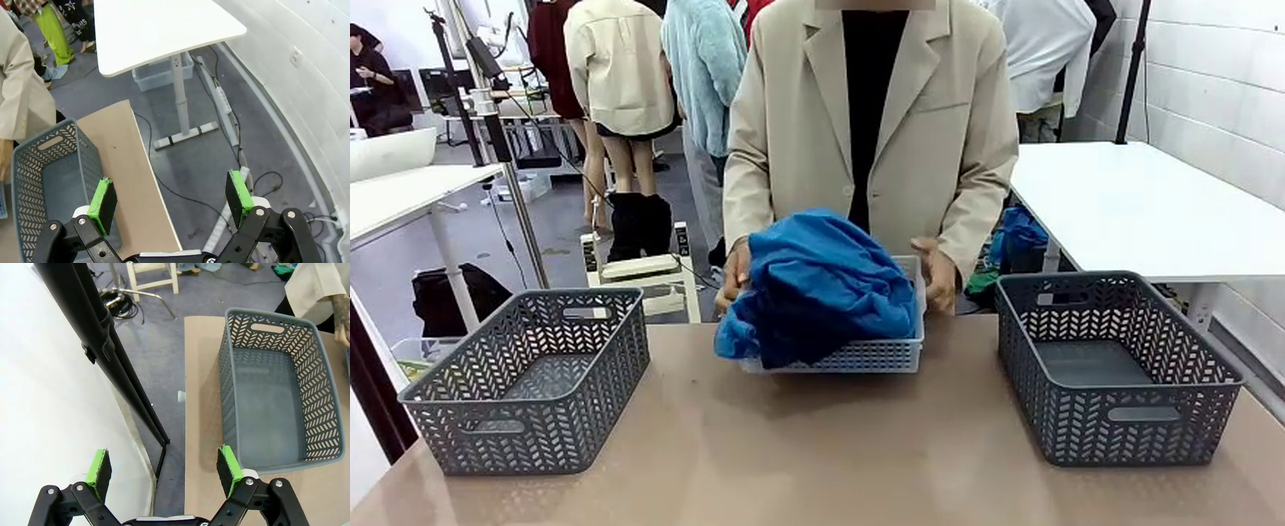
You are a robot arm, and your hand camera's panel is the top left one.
How far off is the white table at pixel column 158, row 27 from whoever took this picture?
A: 160.9 centimetres B: 81.5 centimetres
B
Give me the direct distance from the white table at pixel column 158, row 27 to the spot at pixel column 224, row 128.
A: 53.8 centimetres B: 93.2 centimetres C: 17.9 centimetres D: 31.1 centimetres
B
Which lies at a shorter distance from the camera: the spot at pixel column 113, row 24 or the spot at pixel column 51, row 189?
A: the spot at pixel column 51, row 189 B: the spot at pixel column 113, row 24
A
Checking: how far is the spot at pixel column 224, row 128 from my camera right now?
A: 150.5 centimetres B: 42.8 centimetres C: 80.2 centimetres
A
I'd like the distance from the camera to the spot at pixel column 231, row 20.
A: 38.6 centimetres B: 9.7 centimetres C: 77.2 centimetres D: 19.3 centimetres
C
Give the 3D distance separating the spot at pixel column 231, row 20 and the spot at pixel column 113, row 24.
A: 59.1 centimetres B: 30.6 centimetres
A
